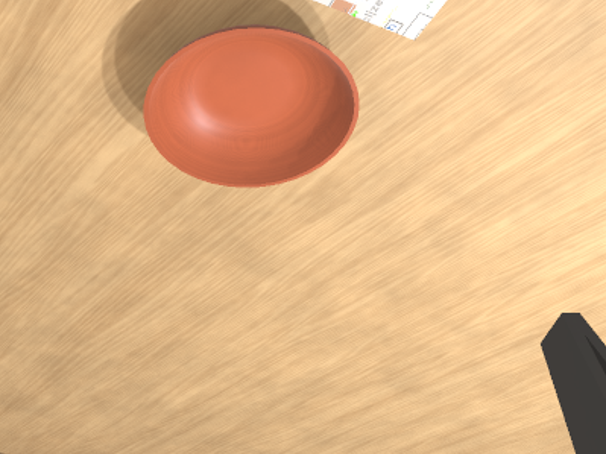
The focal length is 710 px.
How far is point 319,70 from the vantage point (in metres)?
0.436

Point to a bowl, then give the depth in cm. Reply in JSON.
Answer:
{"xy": [251, 107], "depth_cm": 46.3}

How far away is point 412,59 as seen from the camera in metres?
0.450

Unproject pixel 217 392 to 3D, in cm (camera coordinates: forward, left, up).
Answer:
(79.8, 9.6, -18.4)

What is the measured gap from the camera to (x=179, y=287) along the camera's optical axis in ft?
2.067

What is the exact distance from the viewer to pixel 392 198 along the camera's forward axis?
1.822ft

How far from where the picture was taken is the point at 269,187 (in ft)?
1.751

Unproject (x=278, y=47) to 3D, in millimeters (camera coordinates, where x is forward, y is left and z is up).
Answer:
(427, 15, 109)

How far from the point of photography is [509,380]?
0.812 meters

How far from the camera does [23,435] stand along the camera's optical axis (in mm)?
861

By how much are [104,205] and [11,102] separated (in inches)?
4.66

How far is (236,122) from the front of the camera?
47.2 centimetres
